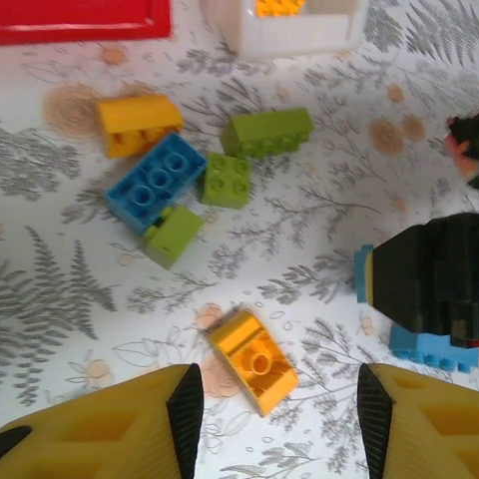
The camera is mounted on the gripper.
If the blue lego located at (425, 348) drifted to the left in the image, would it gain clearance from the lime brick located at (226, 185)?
no
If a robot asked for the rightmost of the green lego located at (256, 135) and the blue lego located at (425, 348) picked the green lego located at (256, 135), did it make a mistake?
yes
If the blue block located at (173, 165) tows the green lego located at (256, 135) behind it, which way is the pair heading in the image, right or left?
left
